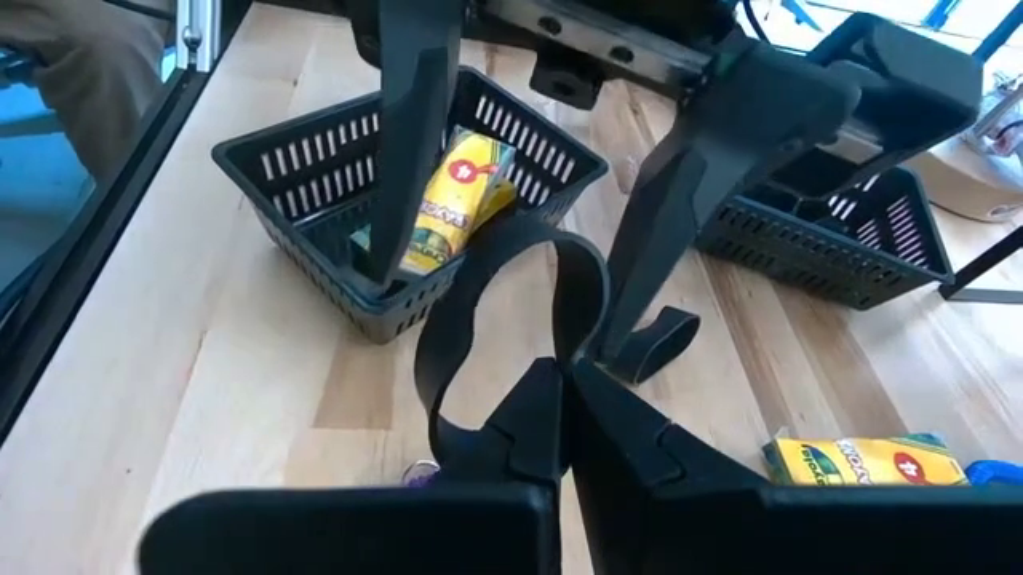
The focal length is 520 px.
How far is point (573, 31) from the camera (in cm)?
13.6
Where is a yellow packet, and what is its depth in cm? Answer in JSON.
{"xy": [911, 460], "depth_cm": 24.1}
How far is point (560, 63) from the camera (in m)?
0.153
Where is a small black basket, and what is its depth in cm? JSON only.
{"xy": [851, 246], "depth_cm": 28.2}
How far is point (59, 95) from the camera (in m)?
0.800
